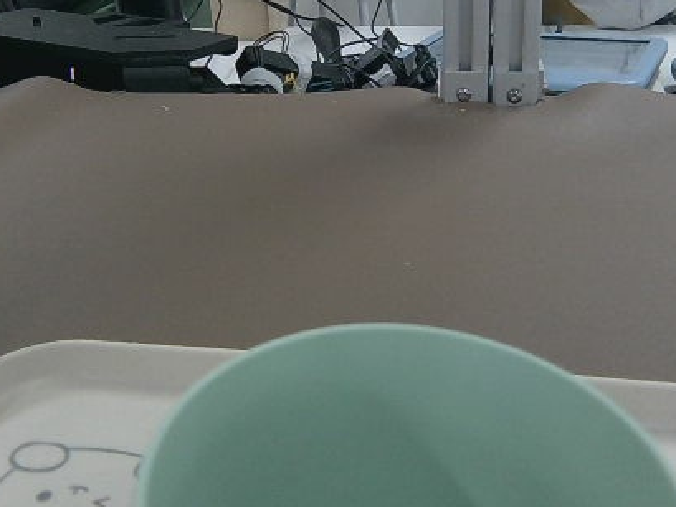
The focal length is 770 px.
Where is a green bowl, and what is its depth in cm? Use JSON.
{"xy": [359, 430], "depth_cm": 16.9}
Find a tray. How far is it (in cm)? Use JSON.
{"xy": [32, 443], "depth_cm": 24.0}
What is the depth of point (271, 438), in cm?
16.2
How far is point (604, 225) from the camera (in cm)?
35.7
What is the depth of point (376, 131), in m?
0.49
